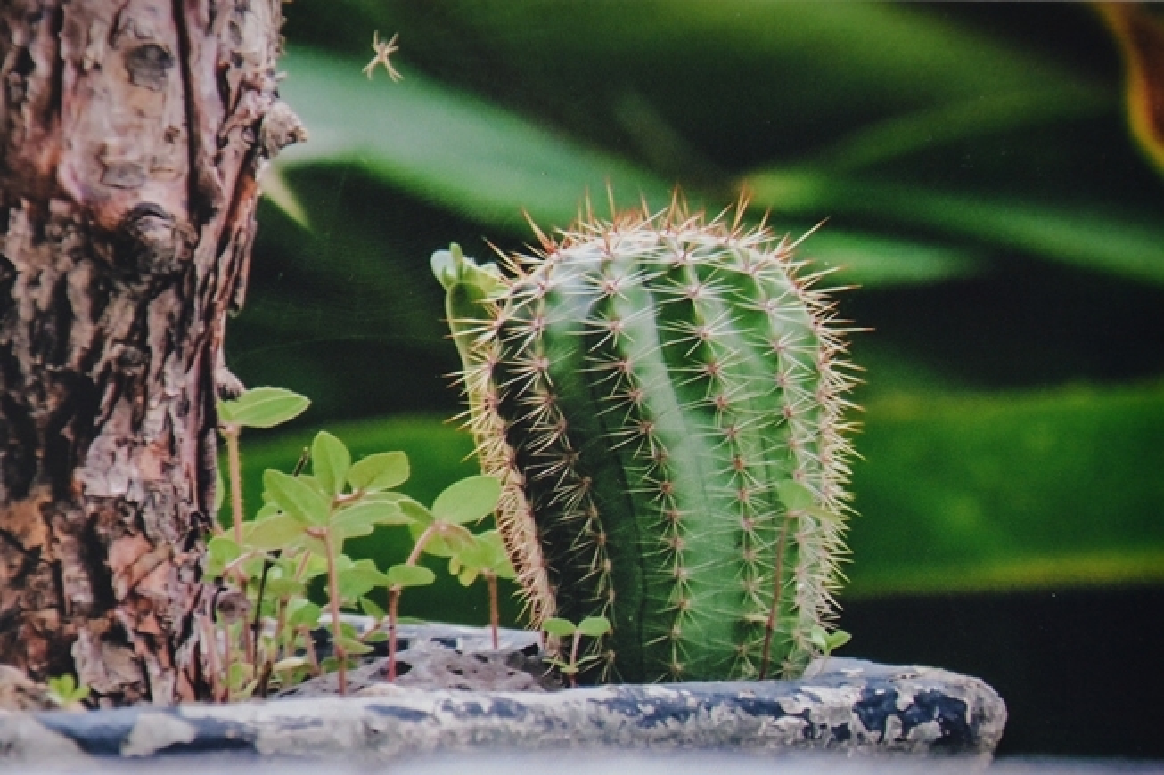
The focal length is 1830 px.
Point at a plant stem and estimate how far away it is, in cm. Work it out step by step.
Location: (336, 613)
Opposite edges: (325, 528), (343, 695)
Size in the image = sqrt((343 - 325)^2 + (695 - 528)^2) = 168 px
Real size ≈ 3.6 cm
Depth = focal length * real size / size in the image = 1830 * 3.6 / 168 = 39.2 cm
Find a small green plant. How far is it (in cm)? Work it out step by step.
Location: (318, 549)
Opposite edges: (207, 649), (489, 478)
Size in the image = sqrt((489 - 207)^2 + (649 - 478)^2) = 330 px
Real size ≈ 7.2 cm
Depth = focal length * real size / size in the image = 1830 * 7.2 / 330 = 39.9 cm
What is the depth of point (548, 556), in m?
0.431
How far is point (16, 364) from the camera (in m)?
0.361
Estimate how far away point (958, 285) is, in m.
0.538
